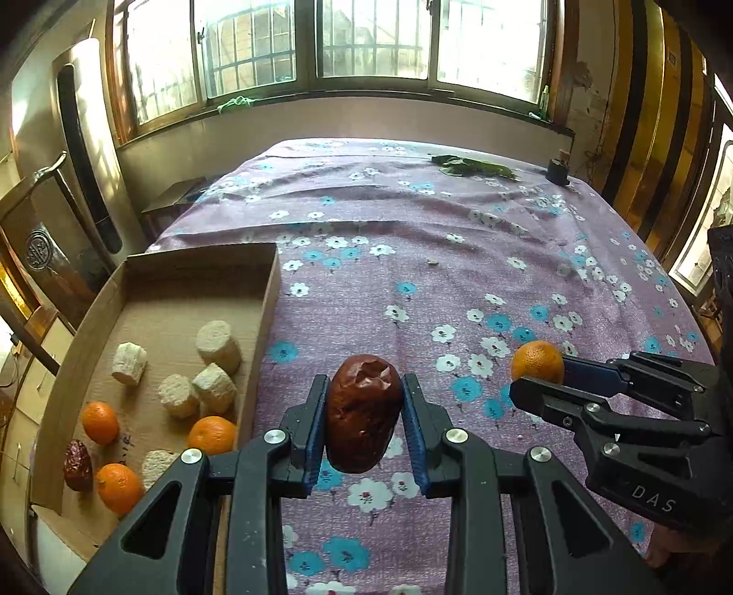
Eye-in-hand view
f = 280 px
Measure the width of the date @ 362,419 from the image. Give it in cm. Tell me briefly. Measured across, the date @ 362,419 comes to 2.8 centimeters.
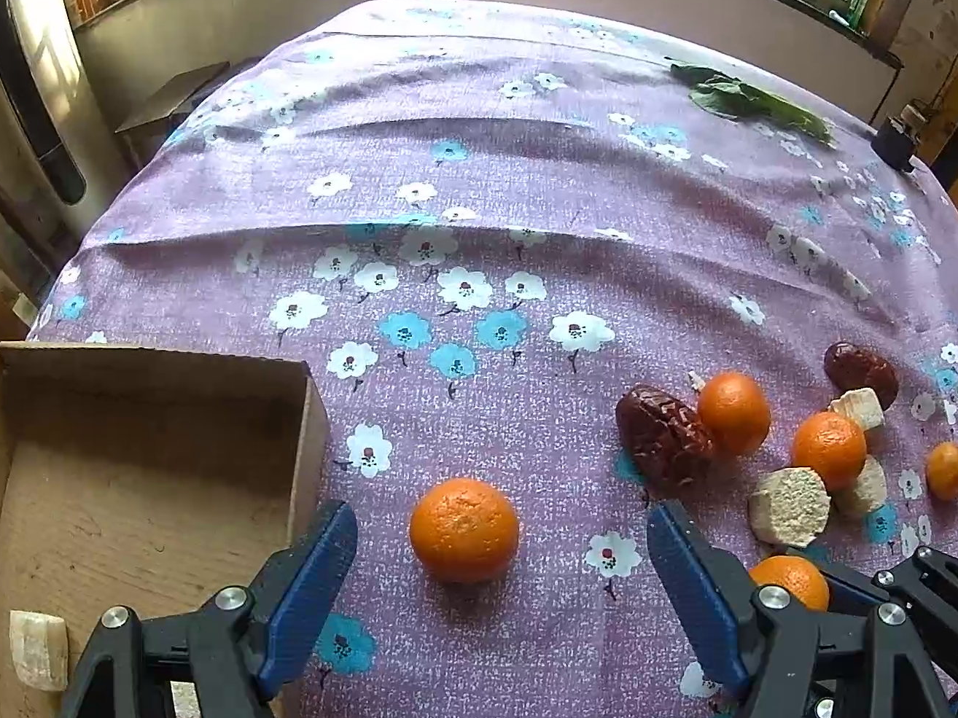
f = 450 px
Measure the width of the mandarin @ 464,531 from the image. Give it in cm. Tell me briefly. Measured across, the mandarin @ 464,531 comes to 3.5 centimeters.
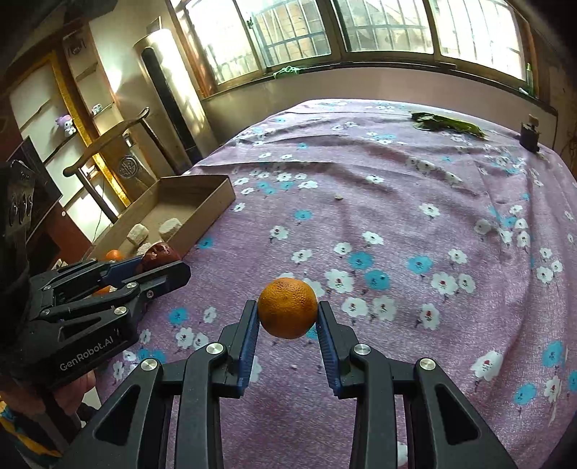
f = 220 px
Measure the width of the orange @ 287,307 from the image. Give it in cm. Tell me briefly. Measured across, the orange @ 287,307 comes to 3.1 centimeters.
